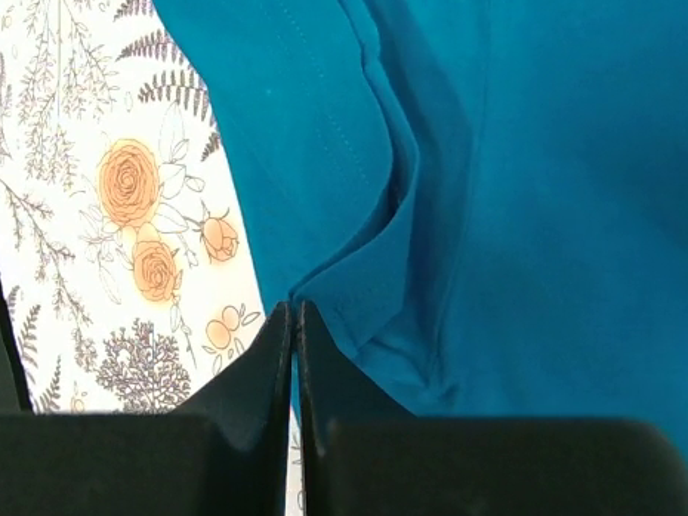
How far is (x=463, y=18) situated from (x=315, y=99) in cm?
5.2

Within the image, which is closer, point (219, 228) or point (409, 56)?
point (409, 56)

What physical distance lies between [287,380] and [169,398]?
17.3 centimetres

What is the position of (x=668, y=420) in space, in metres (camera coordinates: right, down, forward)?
(0.080, 0.040, 0.150)

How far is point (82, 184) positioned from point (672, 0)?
0.784 feet

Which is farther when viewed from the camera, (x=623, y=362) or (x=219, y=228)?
(x=219, y=228)

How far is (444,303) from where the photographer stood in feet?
0.583

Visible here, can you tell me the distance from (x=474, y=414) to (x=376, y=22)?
0.122m

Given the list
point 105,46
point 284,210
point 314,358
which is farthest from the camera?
point 105,46

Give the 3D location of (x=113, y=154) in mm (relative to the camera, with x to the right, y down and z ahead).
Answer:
(-104, -47, 254)

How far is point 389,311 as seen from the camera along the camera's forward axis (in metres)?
0.177

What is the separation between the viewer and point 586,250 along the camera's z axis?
0.156 metres

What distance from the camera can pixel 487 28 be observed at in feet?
0.535

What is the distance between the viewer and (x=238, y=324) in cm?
22.9

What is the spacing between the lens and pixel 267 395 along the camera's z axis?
87mm

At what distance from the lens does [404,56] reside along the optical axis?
176 millimetres

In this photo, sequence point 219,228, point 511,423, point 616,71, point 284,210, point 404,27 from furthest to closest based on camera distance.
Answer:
point 219,228, point 284,210, point 404,27, point 616,71, point 511,423

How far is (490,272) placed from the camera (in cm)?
17.0

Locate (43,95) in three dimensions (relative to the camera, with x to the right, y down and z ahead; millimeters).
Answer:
(-148, -80, 273)

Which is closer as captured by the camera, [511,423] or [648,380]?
[511,423]

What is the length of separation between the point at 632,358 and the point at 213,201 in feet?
0.506

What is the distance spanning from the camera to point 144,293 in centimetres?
25.2

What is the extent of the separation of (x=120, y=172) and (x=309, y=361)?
0.612ft
